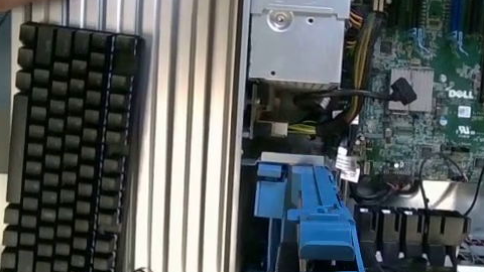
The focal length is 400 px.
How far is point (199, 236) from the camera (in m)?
0.455
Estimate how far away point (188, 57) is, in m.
0.440
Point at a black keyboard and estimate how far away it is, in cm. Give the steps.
Pixel: (72, 104)
Endpoints: (8, 202), (122, 213)
Size in pixels = √((122 − 8)² + (213 − 202)²) = 115 px
Real size ≈ 12.3 cm
Distance = focal length × real size / size in pixels = 400 × 12.3 / 115 = 42.8 cm
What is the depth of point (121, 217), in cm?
43.3
